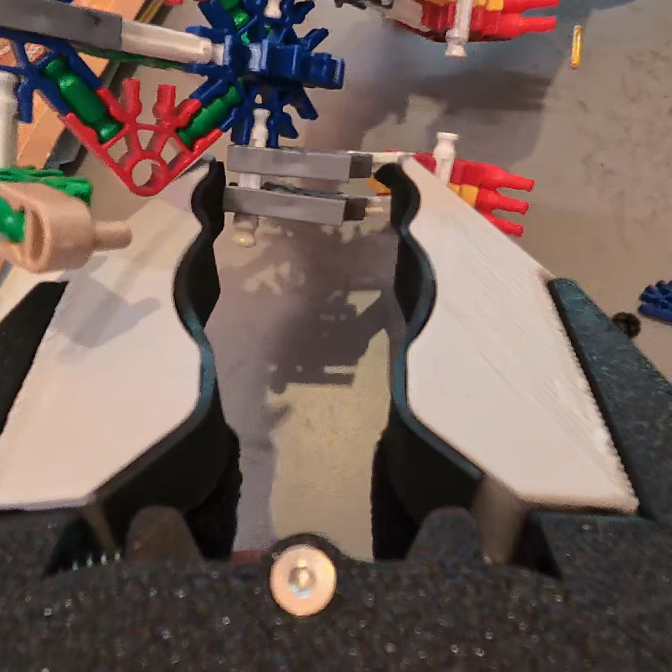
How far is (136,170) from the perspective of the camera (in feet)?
0.749

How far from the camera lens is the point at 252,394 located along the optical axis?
195 mm

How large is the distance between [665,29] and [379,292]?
19.2cm

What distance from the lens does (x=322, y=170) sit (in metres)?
0.128

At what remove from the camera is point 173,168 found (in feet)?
0.391

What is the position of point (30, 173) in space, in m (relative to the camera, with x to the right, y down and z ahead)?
(-0.051, -0.028, 0.088)

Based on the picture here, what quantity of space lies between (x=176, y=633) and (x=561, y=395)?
52 millimetres

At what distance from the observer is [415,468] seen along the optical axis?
0.078m

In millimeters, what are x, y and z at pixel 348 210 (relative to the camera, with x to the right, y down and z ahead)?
(3, -32, 133)

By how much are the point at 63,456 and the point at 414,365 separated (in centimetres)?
4.5

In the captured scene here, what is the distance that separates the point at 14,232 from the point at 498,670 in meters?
0.074

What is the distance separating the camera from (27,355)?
0.079 m

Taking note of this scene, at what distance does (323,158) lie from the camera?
0.127 m

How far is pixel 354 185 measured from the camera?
0.221 metres
